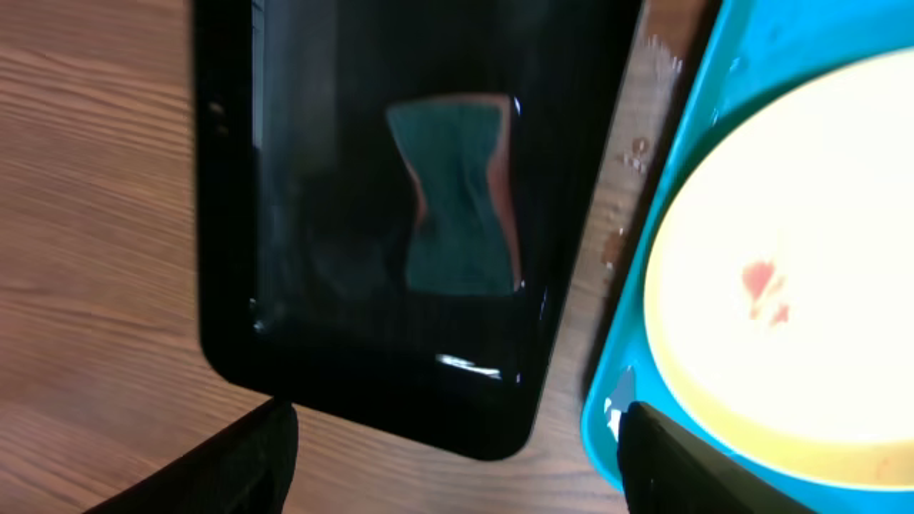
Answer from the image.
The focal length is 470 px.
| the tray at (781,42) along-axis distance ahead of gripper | 0.135 m |
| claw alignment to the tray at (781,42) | 0.131 m to the right / 0.069 m up |
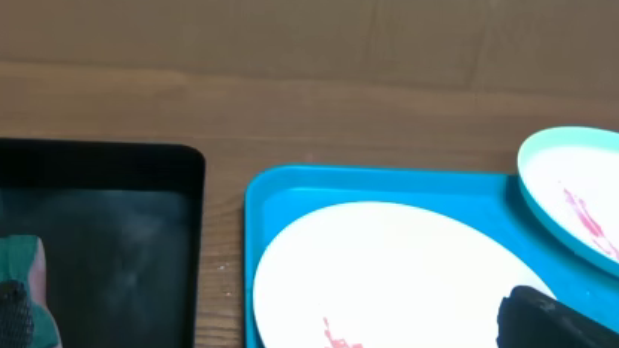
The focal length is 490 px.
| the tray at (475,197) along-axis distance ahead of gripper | 0.282 m |
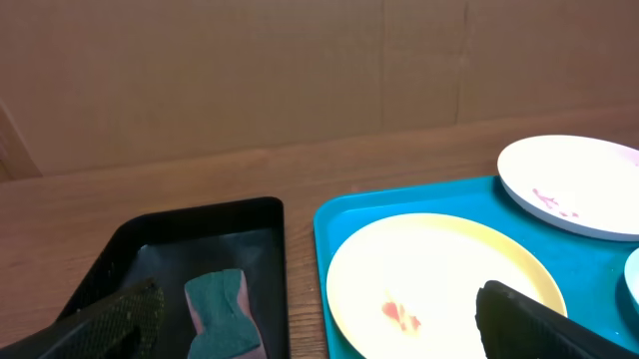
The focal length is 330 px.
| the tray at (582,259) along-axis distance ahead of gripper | 0.168 m |
